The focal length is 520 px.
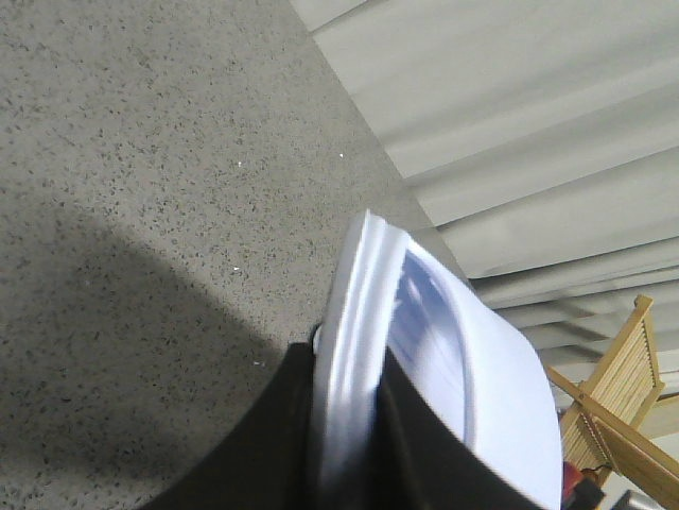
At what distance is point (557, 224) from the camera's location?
80.1 cm

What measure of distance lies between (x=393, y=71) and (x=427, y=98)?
0.077 meters

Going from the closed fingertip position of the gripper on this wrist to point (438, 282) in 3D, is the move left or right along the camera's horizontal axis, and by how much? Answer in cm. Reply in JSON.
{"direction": "right", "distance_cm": 2.7}

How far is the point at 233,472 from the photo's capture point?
0.068 metres

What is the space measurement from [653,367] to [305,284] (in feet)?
3.392

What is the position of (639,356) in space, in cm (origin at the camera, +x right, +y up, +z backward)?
(58.5, -23.9, -103.3)

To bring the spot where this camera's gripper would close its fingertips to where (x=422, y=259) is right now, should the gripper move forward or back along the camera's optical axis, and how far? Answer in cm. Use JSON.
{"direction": "forward", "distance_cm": 2.4}

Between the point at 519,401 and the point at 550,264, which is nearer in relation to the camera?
the point at 519,401

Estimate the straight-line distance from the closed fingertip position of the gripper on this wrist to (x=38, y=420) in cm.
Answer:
15.4

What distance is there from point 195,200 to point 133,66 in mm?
83

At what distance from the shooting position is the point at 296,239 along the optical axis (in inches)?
16.61

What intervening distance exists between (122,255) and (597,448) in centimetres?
106.4

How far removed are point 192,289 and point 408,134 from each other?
0.438 m

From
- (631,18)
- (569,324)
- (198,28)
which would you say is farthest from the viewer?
(569,324)

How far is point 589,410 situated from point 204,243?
78.5 cm

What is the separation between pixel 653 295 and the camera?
107.9 cm

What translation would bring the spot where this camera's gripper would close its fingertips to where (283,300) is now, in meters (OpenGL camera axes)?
(-0.041, -0.016, -0.267)

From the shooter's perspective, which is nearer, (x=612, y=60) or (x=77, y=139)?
(x=77, y=139)

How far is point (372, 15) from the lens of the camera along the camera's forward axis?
20.60 inches

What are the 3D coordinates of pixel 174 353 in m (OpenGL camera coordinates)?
(-0.088, -0.063, -0.278)

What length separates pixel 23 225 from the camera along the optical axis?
0.221 m

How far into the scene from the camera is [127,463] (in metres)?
0.238

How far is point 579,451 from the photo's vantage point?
0.993 meters

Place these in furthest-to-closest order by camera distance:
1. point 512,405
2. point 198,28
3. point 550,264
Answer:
point 550,264
point 198,28
point 512,405

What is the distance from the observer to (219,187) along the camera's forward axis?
347mm

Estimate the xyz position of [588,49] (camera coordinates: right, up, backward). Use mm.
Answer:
(271, 202, -578)
